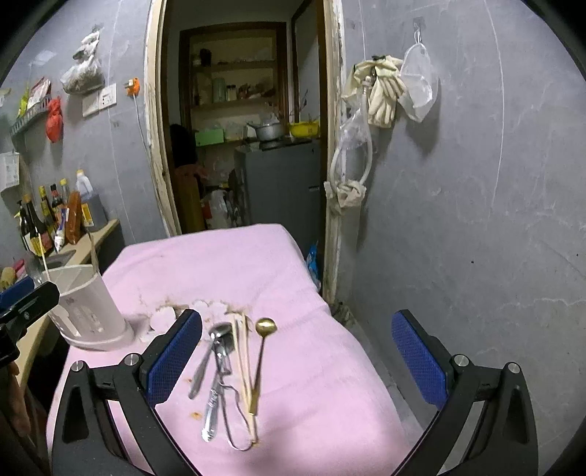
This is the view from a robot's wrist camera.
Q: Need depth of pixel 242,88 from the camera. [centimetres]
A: 165.0
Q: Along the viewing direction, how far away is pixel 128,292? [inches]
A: 14.0
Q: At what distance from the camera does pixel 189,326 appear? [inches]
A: 3.7
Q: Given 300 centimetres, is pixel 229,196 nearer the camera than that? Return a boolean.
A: True
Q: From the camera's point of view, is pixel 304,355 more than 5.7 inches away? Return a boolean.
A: True
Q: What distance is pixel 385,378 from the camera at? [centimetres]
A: 87.2
